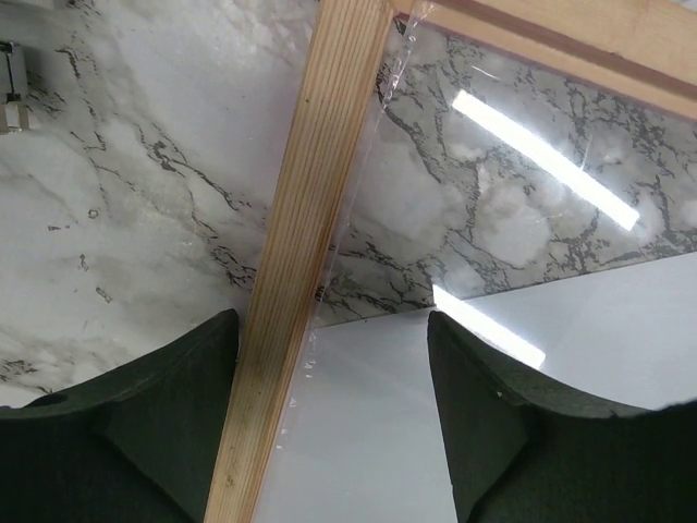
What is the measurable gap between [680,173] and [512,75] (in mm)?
71

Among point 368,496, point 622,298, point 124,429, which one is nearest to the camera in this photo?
point 124,429

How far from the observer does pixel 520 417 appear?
0.068 meters

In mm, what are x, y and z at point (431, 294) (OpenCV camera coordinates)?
(29, 10, 155)

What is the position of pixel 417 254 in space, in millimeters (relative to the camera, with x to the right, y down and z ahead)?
(23, -4, 149)

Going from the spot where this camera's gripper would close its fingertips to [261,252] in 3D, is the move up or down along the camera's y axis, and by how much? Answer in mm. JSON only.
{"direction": "up", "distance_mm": 24}

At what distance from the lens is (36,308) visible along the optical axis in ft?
0.478

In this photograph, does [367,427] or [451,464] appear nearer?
[451,464]

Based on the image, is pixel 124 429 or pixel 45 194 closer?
pixel 124 429

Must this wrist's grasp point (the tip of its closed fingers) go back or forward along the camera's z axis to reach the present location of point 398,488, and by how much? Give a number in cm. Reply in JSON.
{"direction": "forward", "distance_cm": 4.1}

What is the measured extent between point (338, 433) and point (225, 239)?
92 mm

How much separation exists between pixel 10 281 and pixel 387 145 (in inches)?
5.23

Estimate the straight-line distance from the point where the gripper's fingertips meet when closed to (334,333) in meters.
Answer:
0.011

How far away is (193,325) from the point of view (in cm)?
15.2

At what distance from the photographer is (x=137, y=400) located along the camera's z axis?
78mm

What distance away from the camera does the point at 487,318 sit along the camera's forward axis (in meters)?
0.161

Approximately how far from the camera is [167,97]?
0.406ft

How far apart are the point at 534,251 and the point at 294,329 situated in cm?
8.9

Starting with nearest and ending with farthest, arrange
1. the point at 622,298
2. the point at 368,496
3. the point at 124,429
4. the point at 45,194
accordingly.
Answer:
the point at 124,429
the point at 45,194
the point at 622,298
the point at 368,496

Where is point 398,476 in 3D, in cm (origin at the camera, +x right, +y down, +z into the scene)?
(2.0, 9.3, 18.8)

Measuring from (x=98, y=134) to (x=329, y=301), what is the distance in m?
0.089

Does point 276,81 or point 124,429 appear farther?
point 276,81

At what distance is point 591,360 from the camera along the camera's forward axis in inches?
6.77

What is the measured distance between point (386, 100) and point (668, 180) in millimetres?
102

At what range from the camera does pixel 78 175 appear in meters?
0.130

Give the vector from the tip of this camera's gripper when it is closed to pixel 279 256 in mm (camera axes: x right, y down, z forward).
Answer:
(-17, -22, -11)

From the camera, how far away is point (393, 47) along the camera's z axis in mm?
124
